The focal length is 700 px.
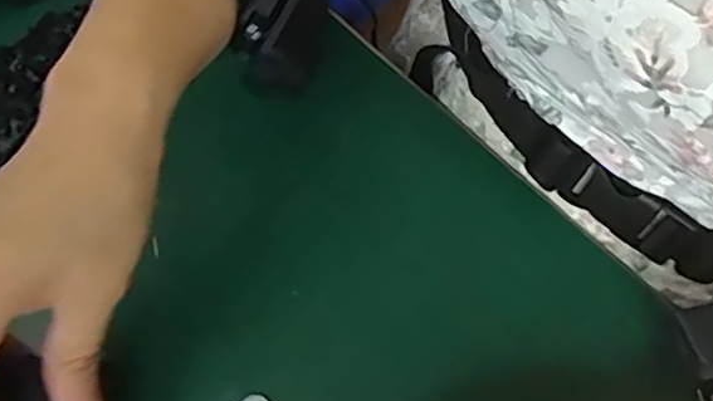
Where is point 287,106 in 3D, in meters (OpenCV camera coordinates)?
(-0.032, -0.044, 0.329)

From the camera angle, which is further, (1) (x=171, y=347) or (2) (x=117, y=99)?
(1) (x=171, y=347)

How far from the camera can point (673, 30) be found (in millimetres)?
177

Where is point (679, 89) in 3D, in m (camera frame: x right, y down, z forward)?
(0.087, -0.030, 0.182)

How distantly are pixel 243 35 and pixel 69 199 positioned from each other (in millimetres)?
112

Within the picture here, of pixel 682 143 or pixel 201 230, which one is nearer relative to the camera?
pixel 682 143

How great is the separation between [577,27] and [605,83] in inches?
0.81

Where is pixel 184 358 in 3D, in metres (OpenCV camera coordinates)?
(-0.075, 0.069, 0.318)

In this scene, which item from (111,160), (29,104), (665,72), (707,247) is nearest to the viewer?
(665,72)

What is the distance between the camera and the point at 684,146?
0.197 m

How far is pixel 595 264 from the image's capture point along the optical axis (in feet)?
1.054

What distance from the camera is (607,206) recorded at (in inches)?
12.34

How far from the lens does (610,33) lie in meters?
0.186

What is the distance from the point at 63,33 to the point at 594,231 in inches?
12.27

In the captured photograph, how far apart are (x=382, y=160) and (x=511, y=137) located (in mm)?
65

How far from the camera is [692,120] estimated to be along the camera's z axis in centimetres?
18.6

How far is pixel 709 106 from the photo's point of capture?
0.582ft

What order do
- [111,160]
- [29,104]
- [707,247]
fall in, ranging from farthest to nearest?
[29,104] → [707,247] → [111,160]

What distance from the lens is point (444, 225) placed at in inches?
13.17

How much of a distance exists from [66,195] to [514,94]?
19.4cm

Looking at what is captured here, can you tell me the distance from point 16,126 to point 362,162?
19.2cm

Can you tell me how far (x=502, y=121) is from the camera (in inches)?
13.54

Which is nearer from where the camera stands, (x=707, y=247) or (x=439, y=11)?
(x=707, y=247)
